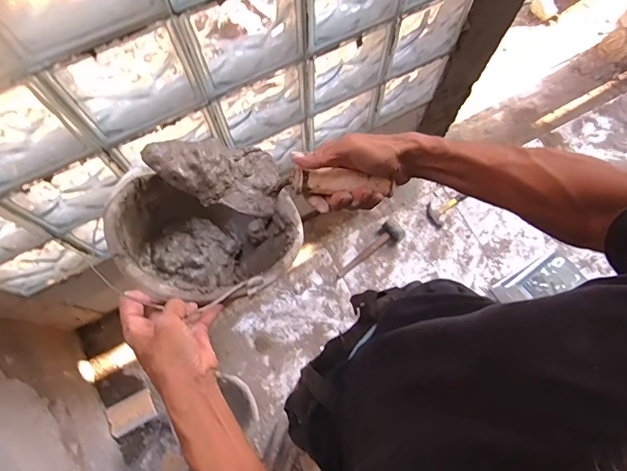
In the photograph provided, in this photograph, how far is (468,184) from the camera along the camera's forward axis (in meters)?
0.45

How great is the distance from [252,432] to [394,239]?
2.591 ft

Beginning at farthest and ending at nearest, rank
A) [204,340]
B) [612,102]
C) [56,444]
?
[612,102] → [56,444] → [204,340]

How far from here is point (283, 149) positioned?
3.338 ft

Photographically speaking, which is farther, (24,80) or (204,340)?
(24,80)

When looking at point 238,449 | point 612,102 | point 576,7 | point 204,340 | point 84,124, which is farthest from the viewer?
point 576,7

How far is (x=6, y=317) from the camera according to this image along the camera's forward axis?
3.431 ft

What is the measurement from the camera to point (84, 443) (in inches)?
44.86

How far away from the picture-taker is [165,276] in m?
0.63

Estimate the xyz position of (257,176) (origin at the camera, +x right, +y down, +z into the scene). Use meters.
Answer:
(-0.063, -0.067, 0.480)

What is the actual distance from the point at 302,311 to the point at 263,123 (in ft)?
2.51

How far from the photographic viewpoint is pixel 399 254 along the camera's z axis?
1.50 metres

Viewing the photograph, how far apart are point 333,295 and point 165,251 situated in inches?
35.12

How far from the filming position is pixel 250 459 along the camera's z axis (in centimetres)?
39.6

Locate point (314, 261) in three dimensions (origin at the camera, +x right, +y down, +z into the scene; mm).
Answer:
(5, 91, 1499)

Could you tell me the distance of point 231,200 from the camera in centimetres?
46.2

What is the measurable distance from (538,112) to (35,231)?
1.76m

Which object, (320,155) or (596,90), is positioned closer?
(320,155)

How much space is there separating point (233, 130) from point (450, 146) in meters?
0.55

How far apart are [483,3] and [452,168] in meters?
0.61

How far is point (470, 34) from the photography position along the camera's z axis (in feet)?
3.08

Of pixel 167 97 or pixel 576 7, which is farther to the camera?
pixel 576 7

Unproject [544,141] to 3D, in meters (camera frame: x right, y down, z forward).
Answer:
(0.913, -0.370, 1.660)
